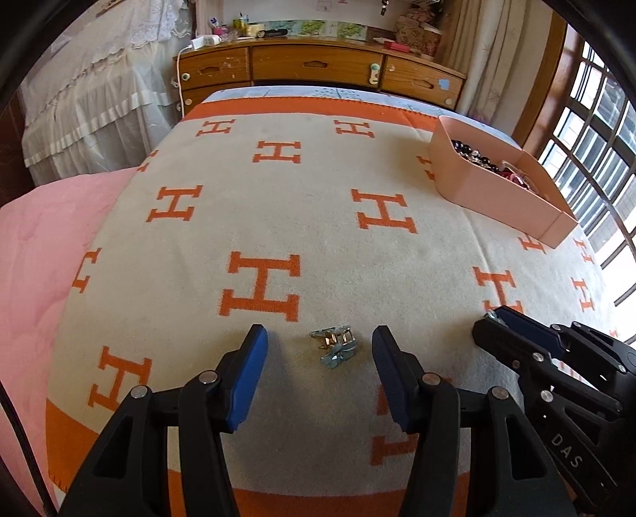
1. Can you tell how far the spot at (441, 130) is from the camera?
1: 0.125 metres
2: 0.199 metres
2
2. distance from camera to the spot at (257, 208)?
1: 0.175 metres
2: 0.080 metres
1
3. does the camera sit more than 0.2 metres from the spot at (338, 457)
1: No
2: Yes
1
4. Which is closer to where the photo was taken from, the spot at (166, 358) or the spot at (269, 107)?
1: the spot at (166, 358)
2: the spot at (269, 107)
1
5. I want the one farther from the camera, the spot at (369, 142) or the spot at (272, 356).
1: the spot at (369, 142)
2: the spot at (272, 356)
1
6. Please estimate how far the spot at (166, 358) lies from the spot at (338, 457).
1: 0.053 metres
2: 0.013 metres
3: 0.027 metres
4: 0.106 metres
4
